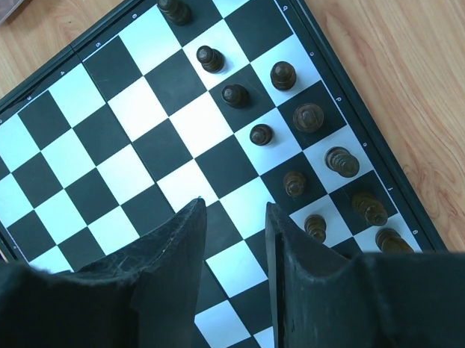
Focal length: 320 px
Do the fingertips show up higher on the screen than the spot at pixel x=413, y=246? Yes.
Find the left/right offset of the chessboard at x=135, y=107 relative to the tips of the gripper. My estimate is 7.8 centimeters to the left.
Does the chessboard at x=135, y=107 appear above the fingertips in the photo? Yes.
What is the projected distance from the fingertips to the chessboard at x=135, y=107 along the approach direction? Approximately 10.6 centimeters.
